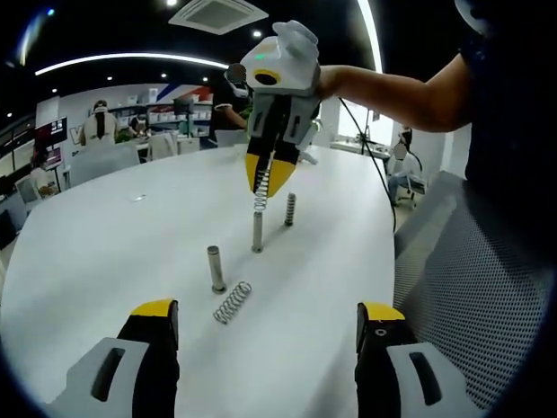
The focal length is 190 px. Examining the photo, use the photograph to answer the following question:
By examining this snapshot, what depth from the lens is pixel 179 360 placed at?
107mm

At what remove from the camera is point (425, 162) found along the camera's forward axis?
3.12 m

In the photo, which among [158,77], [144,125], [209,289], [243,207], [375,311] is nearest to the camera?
[375,311]

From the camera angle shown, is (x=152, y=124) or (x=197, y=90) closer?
(x=152, y=124)

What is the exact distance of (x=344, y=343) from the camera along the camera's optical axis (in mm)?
140

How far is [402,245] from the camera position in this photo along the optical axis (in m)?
0.31

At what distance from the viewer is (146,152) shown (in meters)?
2.24

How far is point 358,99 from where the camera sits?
9.41 inches

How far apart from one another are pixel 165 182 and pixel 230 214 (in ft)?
1.10

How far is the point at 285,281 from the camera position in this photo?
8.57 inches

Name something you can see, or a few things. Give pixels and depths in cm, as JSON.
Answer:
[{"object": "spring", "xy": [260, 195], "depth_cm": 22.8}]

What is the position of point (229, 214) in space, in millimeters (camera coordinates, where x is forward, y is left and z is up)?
(369, 97, -10)

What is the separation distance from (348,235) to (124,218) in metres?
0.46

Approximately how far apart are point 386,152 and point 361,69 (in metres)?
4.14

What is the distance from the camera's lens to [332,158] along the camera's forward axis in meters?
1.19

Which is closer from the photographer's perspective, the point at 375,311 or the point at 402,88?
the point at 375,311

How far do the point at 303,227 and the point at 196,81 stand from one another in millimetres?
5239

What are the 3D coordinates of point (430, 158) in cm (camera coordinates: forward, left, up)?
(300.3, -326.1, 110.7)
